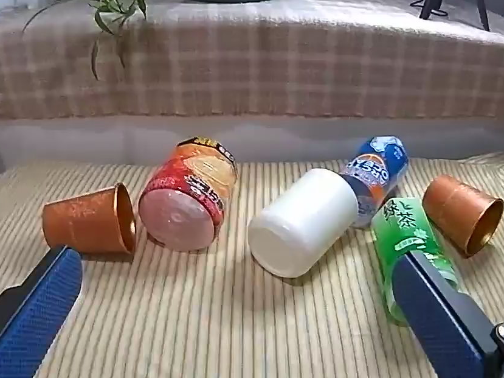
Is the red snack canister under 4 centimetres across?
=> No
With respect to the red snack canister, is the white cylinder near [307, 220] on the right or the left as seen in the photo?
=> right
